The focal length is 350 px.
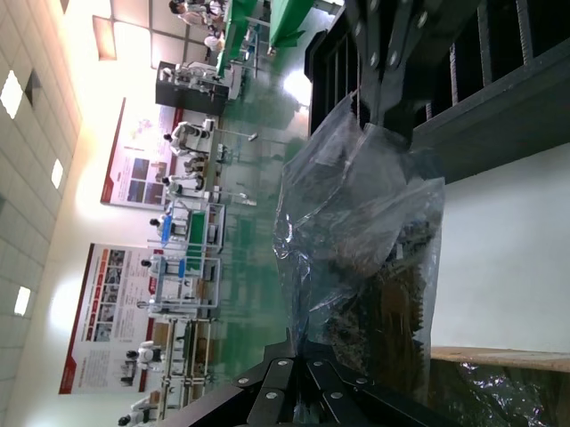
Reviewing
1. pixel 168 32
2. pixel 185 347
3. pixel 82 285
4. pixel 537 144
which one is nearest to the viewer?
pixel 537 144

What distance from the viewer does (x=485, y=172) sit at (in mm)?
461

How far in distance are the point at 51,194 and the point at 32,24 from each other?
2.96m

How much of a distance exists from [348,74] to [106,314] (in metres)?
7.64

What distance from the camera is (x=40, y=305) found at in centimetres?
661.6

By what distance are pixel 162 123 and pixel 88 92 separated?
1748mm

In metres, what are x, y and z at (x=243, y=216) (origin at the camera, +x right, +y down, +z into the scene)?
(-0.625, 0.076, 5.619)

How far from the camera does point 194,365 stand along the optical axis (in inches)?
239.83

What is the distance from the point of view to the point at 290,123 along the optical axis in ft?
13.08

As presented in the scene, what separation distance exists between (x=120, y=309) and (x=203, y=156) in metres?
4.10

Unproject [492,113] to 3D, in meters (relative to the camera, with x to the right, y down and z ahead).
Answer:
(0.196, -0.092, 0.323)

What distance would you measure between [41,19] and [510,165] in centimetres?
720.8

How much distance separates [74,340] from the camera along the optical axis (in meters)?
6.64

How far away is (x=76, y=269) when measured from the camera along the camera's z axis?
6983mm

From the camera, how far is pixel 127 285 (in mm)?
7187

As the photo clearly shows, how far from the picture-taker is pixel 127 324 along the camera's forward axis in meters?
7.01

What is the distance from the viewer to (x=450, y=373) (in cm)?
42.9

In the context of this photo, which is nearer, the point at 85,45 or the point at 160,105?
the point at 85,45

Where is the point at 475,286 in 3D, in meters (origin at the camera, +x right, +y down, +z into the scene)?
(0.251, 0.098, 0.453)

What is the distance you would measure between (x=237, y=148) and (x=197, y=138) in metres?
2.20

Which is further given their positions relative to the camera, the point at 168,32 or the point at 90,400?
the point at 168,32

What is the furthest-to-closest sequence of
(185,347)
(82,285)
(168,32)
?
(168,32) → (82,285) → (185,347)
